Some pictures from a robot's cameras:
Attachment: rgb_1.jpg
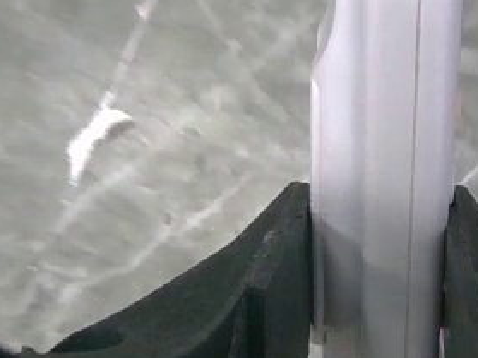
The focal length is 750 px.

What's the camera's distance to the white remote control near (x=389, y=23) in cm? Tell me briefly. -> About 9.8cm from the camera.
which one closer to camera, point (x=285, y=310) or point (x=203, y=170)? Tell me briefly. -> Looks like point (x=285, y=310).
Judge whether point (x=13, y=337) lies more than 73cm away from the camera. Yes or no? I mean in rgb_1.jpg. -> no
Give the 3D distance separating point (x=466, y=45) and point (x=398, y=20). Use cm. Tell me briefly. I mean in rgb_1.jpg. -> Roughly 15.4cm.
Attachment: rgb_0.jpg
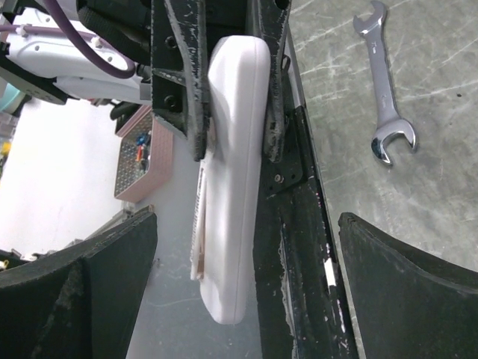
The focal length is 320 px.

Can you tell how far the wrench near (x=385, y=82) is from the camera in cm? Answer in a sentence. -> It's roughly 36.0cm from the lens.
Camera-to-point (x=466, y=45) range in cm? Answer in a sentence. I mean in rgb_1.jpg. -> That's 23.9cm.
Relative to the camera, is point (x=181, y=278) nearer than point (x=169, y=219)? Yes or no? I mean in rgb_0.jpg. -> yes
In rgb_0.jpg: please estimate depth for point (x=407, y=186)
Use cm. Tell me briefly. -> 31.4cm, roughly.
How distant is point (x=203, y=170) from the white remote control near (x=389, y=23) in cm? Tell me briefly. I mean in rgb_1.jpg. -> Somewhere around 18.1cm.
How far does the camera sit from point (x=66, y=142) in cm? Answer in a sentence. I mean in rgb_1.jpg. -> That's 28.6cm.
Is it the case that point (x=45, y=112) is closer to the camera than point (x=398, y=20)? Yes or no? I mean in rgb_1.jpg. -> no
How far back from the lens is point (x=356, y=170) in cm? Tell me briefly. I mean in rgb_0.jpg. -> Depth: 36.4cm.
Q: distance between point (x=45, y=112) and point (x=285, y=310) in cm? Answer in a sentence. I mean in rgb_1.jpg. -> The distance is about 20.1cm.
